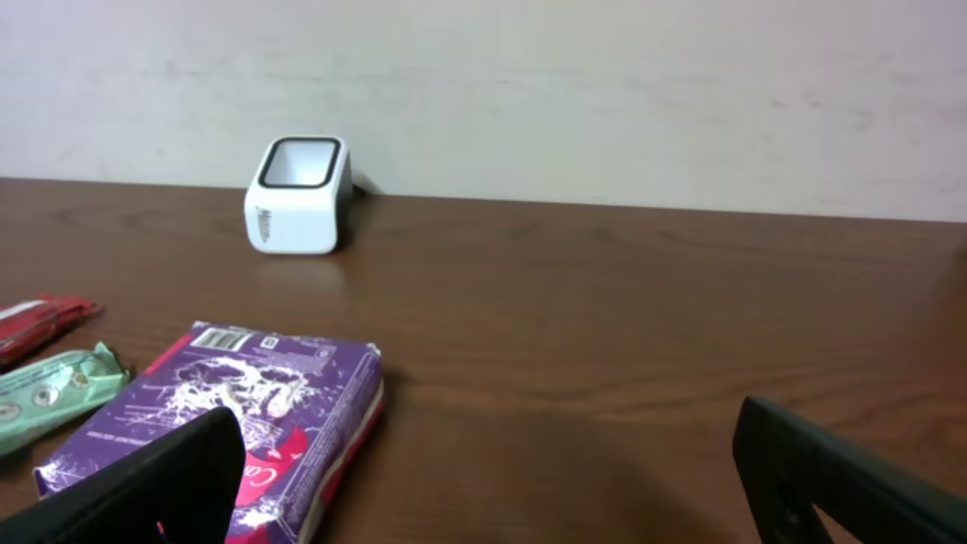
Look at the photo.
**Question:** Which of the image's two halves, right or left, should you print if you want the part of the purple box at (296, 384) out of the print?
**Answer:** right

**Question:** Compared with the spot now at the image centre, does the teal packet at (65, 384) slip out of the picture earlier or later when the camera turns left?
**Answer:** later

